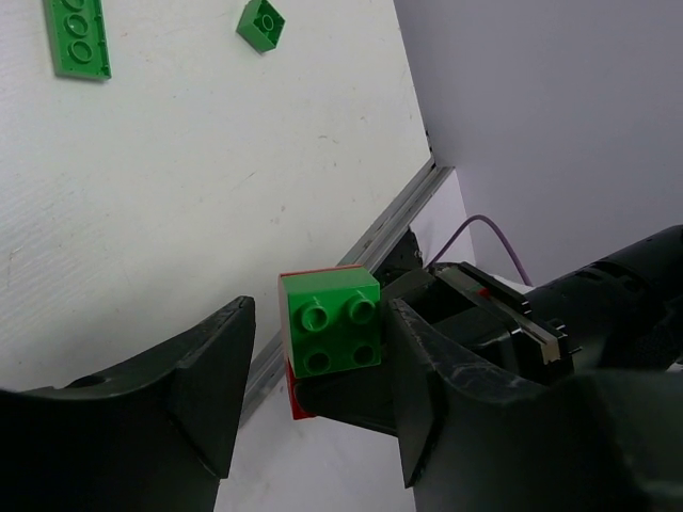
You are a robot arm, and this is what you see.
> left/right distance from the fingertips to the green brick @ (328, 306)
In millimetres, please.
4 millimetres to the right
